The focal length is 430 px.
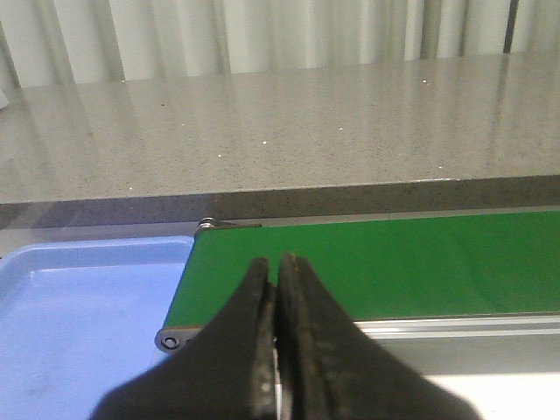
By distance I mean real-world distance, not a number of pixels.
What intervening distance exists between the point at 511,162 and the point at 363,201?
18.9 cm

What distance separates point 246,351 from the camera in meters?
0.07

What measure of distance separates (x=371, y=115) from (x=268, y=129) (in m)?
0.18

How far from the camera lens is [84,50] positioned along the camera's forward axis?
1.09m

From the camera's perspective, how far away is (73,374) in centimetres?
42.0

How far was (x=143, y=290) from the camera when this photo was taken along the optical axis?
523 mm

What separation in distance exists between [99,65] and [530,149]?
3.304ft

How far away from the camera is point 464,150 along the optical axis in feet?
1.90

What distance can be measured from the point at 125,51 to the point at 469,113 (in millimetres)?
826

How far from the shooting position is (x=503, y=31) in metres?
1.03

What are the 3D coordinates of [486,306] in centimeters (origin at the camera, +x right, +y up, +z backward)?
(17.2, -9.7, -36.1)

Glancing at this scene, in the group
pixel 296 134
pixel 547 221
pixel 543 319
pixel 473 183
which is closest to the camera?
pixel 543 319

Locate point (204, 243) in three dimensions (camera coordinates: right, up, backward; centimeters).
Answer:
(-8.5, -5.9, -47.8)

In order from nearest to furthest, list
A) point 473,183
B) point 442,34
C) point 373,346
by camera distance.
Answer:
point 373,346
point 473,183
point 442,34

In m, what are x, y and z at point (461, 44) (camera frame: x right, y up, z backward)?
(0.446, 0.361, -1.067)

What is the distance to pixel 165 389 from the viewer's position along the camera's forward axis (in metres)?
0.06

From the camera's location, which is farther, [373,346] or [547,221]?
[547,221]

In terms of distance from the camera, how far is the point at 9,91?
114.3 cm

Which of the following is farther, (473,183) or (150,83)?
(150,83)

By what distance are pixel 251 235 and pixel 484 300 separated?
0.24m

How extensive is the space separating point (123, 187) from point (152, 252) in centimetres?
9.3

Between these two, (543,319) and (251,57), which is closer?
(543,319)

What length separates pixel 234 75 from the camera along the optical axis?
1.10 meters
